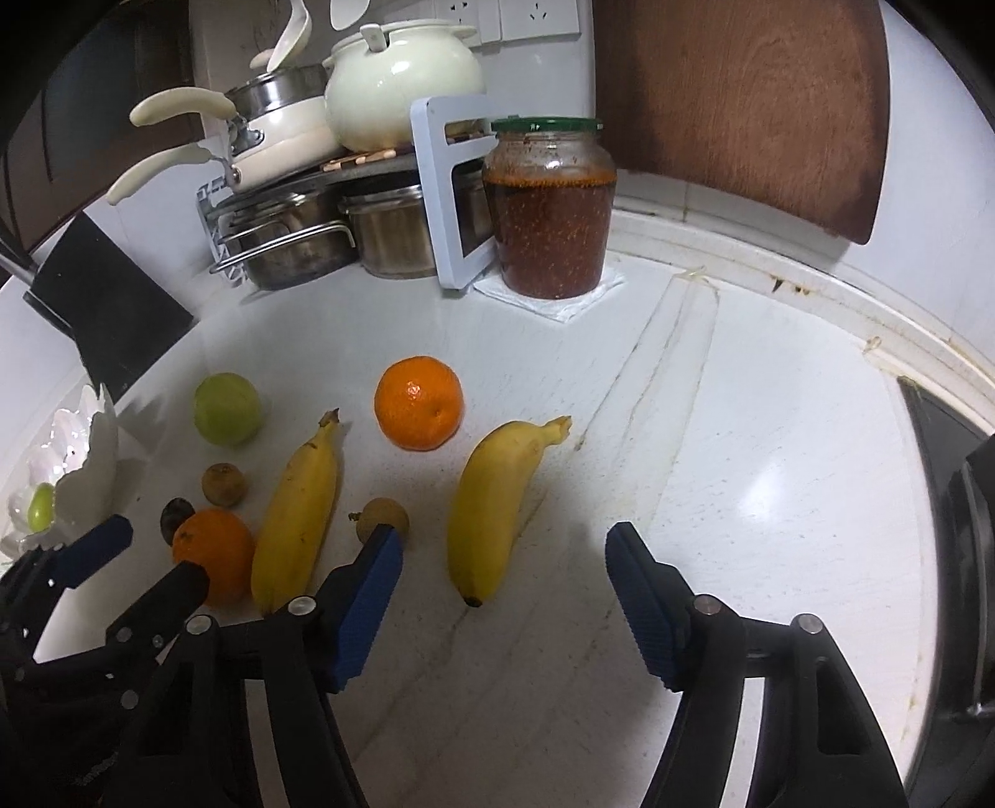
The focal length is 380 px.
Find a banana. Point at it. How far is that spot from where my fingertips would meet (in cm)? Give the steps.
Where the fingertips would meet: at (506, 533), depth: about 12.9 cm
Banana: at (502, 464), depth: about 15.7 cm
Ahead = object depth - fingertip depth = 15.7 - 12.9 = 2.8 cm
Right of the fingertips: about -0.1 cm
Down from the fingertips: about -2.1 cm
Total distance = sqrt(ahead^2 + right^2 + down^2) = sqrt(2.8^2 + (-0.1)^2 + (-2.1)^2) = 3.5 cm
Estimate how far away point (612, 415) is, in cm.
20.6
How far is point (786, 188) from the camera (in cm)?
20.5
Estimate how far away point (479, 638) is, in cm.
13.2
